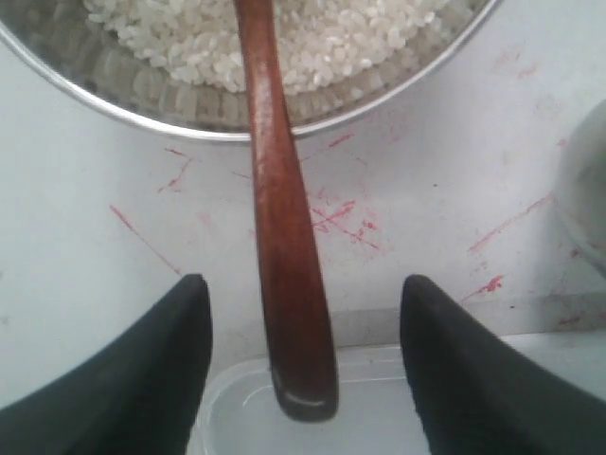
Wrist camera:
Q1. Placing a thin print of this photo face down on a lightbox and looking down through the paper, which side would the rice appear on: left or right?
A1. Right

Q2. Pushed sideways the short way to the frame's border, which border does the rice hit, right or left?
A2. Left

